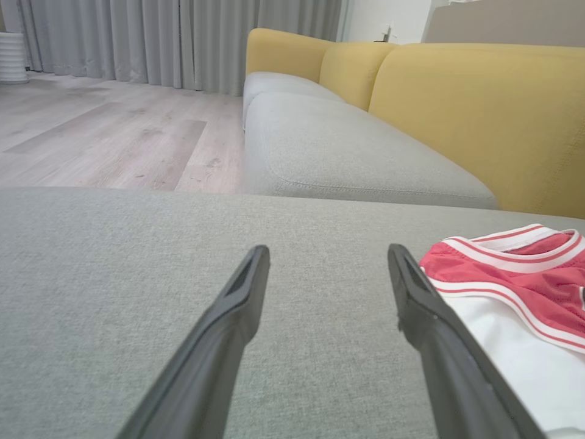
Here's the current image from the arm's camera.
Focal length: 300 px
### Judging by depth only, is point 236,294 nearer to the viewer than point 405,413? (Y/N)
Y.

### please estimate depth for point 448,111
About 912 mm.

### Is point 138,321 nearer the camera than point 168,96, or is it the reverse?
Point 138,321.

